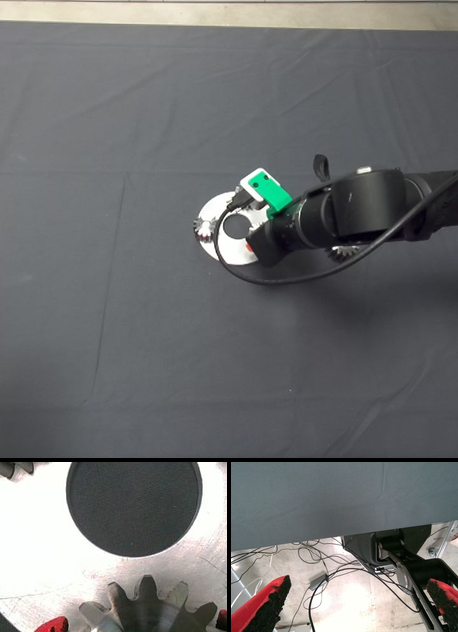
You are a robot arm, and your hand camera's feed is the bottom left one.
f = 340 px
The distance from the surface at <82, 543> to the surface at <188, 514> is forty-three millimetres.
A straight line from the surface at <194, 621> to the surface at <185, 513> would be sixty-one millimetres long.
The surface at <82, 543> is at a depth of one hundred twenty-eight millimetres.
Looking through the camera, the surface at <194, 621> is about eighty millimetres away.
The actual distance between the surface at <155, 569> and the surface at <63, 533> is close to thirty-eight millimetres.
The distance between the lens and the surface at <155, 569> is one hundred twenty-seven millimetres.
